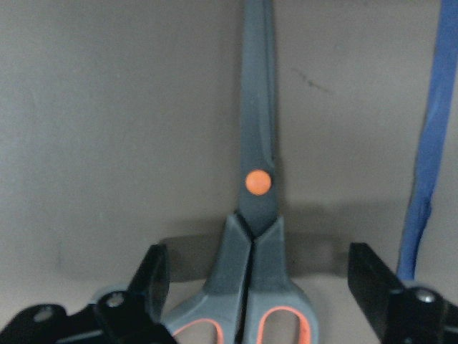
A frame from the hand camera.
Query: Quick one: fingertip distance to the scissors?
Result: 0.019 m.
